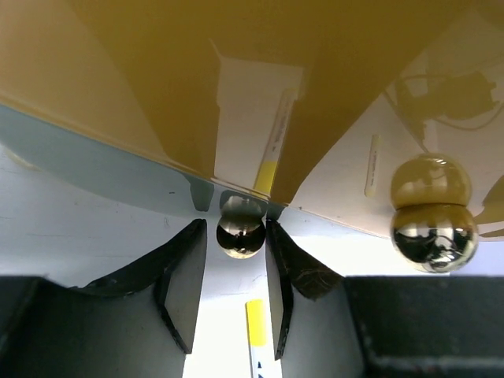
Prompt: How far does the small shiny knob at (240, 228) sit to either side of the jaws (inches)?
Response: right: 0.1

Prompt: Give me the range from the camera to the small shiny knob at (240, 228). (in inches) Digits only.
Response: 5.5

